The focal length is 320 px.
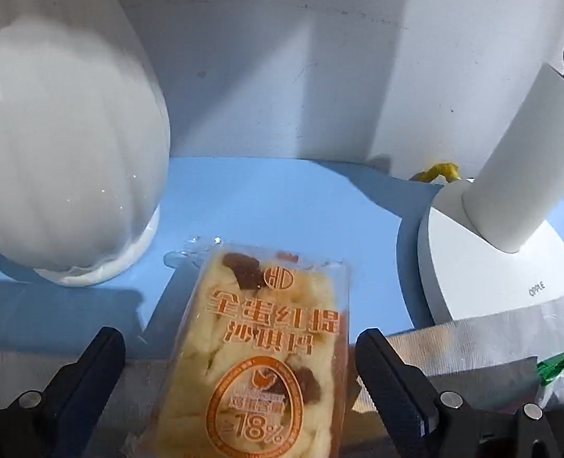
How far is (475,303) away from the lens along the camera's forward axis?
127 mm

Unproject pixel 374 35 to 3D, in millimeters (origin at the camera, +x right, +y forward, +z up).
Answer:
(49, 134, 95)

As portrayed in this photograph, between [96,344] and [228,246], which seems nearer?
[96,344]

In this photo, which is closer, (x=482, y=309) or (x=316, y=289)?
(x=316, y=289)

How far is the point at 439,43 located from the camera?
0.136m

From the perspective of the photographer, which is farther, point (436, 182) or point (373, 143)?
point (436, 182)

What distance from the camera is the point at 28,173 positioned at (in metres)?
0.062

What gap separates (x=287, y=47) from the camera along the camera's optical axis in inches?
5.38

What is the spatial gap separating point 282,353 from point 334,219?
0.319ft

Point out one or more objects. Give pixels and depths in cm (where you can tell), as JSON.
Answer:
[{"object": "clear-wrapped cake", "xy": [260, 383]}, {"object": "white vase", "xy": [51, 158], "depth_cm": 6.4}, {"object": "blue bench", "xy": [275, 199], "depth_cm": 16.9}]

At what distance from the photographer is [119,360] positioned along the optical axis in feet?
0.302

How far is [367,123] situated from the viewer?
0.175 meters

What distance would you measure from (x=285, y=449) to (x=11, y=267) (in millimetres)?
149

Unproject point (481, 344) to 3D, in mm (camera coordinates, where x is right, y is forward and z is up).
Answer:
(87, 112, -47)

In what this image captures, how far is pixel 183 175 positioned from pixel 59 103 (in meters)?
0.111

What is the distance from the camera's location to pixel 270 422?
69 millimetres

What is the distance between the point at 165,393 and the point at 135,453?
0.018 m

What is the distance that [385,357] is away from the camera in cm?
8.8
